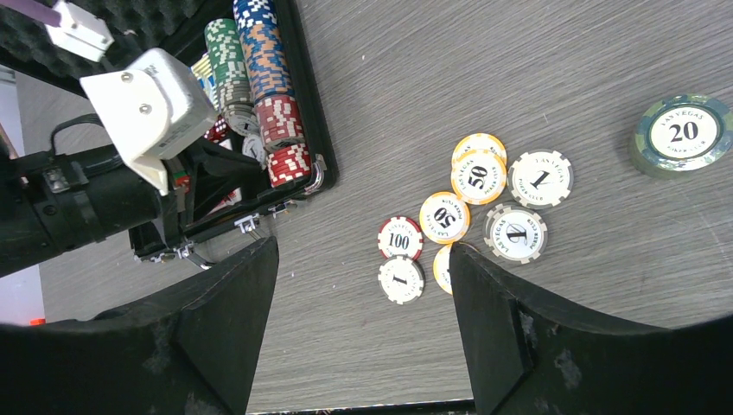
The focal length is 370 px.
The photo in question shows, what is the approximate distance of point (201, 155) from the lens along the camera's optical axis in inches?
9.35

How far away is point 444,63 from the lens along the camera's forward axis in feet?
0.95

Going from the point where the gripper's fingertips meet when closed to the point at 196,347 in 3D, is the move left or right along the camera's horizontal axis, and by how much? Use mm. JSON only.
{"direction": "left", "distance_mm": 35}

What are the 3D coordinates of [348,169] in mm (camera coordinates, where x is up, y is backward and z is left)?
(34, -333, 18)

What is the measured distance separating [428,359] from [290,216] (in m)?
0.18

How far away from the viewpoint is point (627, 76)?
230 millimetres

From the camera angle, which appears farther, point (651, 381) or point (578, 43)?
point (578, 43)

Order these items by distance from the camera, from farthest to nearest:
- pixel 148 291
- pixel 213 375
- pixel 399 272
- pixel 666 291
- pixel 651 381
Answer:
1. pixel 148 291
2. pixel 399 272
3. pixel 666 291
4. pixel 213 375
5. pixel 651 381

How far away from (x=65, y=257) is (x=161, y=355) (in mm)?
724

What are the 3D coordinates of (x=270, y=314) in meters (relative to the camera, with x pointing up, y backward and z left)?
(-0.108, -0.380, 0.100)

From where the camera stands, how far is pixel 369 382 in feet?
1.06

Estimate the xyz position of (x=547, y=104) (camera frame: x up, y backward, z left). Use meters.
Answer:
(0.071, -0.253, -0.122)

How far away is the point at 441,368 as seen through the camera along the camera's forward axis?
0.29 metres

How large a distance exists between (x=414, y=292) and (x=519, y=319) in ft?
0.72

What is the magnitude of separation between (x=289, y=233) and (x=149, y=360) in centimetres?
30.6

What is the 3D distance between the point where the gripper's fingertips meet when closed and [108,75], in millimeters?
151

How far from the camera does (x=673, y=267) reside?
0.717 ft

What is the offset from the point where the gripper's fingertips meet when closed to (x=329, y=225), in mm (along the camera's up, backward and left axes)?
(2, -194, 33)

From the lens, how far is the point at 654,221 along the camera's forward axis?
0.22m

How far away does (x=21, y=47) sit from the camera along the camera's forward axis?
1.272 feet

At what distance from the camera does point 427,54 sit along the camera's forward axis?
297 millimetres

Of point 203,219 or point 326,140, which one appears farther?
point 203,219

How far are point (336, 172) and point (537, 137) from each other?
0.541ft

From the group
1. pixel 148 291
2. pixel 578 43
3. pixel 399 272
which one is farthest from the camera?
pixel 148 291

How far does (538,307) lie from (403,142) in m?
0.24

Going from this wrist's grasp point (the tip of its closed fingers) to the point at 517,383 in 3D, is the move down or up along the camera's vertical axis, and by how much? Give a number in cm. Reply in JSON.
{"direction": "down", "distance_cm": 2.2}

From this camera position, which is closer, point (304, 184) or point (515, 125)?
point (515, 125)
